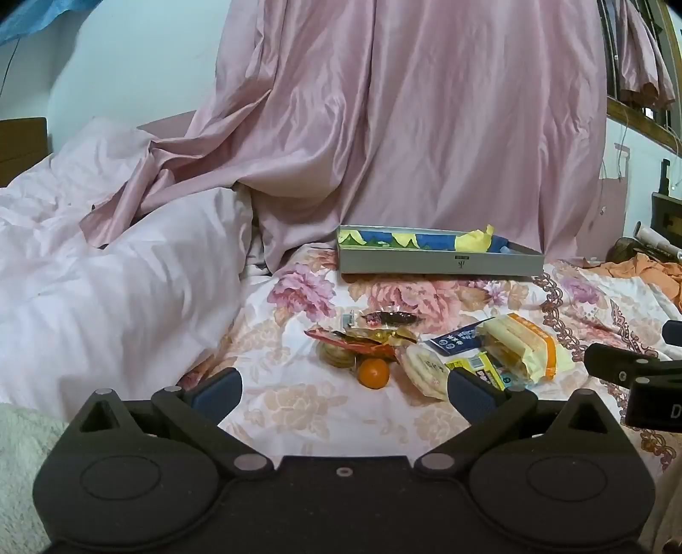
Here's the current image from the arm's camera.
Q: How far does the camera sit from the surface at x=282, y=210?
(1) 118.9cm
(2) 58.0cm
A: 2
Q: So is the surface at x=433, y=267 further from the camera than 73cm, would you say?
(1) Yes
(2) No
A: 2
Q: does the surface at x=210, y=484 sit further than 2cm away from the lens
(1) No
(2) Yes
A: 2
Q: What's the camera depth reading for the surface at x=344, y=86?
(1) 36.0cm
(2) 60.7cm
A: 2
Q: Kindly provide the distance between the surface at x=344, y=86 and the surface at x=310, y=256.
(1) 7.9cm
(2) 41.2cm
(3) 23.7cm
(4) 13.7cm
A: 2
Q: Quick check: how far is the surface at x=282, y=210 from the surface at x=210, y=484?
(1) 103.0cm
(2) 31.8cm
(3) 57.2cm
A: 3
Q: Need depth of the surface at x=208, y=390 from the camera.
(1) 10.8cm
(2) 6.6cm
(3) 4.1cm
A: 1
